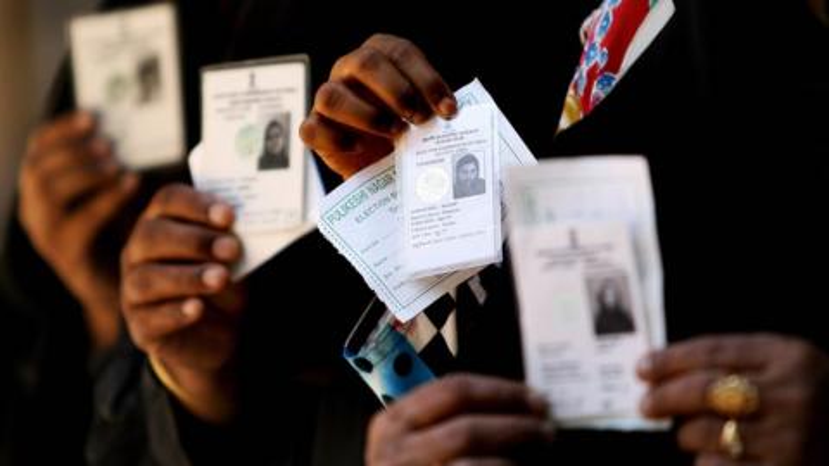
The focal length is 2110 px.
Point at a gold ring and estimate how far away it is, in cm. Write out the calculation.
Location: (733, 396)
Opposite edges: (707, 394), (759, 399)
Span in the image = √((759 − 707)² + (399 − 394)²) = 52 px
Actual span ≈ 2.2 cm
Depth = focal length × actual span ÷ span in the image = 2110 × 2.2 ÷ 52 = 89.3 cm
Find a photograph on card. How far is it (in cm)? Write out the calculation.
Location: (610, 302)
Opposite edges: (603, 271), (617, 333)
Span in the image = √((617 − 603)² + (333 − 271)²) = 64 px
Actual span ≈ 2.8 cm
Depth = focal length × actual span ÷ span in the image = 2110 × 2.8 ÷ 64 = 92.3 cm
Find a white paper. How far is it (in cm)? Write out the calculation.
Location: (574, 289)
Opposite edges: (577, 161), (594, 427)
Span in the image = √((594 − 577)² + (427 − 161)²) = 267 px
Actual span ≈ 11.6 cm
Depth = focal length × actual span ÷ span in the image = 2110 × 11.6 ÷ 267 = 91.7 cm
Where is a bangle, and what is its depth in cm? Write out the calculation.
Location: (168, 380)
Opposite edges: (149, 358), (185, 404)
Span in the image = √((185 − 149)² + (404 − 358)²) = 58 px
Actual span ≈ 3.8 cm
Depth = focal length × actual span ÷ span in the image = 2110 × 3.8 ÷ 58 = 138.2 cm
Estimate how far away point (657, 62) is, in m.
1.07
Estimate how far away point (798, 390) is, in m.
0.90
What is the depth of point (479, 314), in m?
1.07
